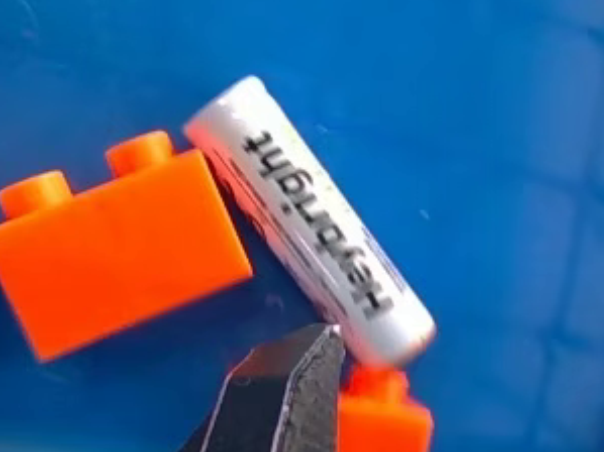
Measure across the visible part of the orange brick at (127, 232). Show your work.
Real size: about 3.2 cm
Opposite edges: (2, 284), (219, 195)
Size in the image = sqrt((219 - 2)^2 + (284 - 195)^2) = 235 px
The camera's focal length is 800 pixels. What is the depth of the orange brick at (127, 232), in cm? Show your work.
Distance from the camera = focal length * real size / size in the image = 800 * 3.2 / 235 = 10.9 cm
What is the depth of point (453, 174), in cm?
14.1
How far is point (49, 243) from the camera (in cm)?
11.1
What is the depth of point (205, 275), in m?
0.12
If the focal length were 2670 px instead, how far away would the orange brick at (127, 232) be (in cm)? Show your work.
Distance from the camera = focal length * real size / size in the image = 2670 * 3.2 / 235 = 36.4 cm
